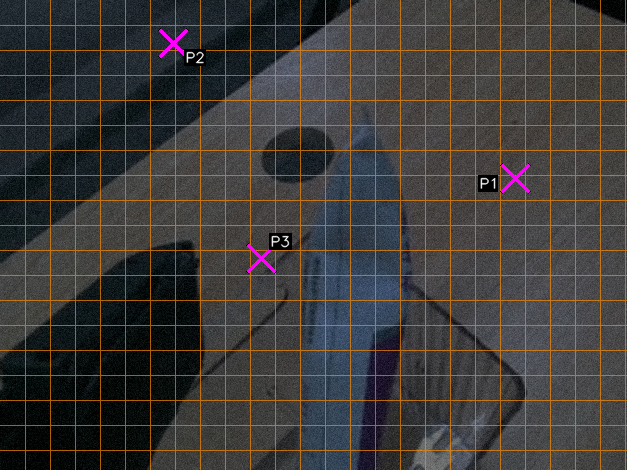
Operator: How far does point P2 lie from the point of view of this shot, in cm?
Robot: 146.0 cm
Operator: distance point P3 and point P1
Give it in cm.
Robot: 16.5 cm
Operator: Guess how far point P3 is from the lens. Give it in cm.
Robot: 33.0 cm
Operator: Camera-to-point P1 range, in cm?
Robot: 32.8 cm
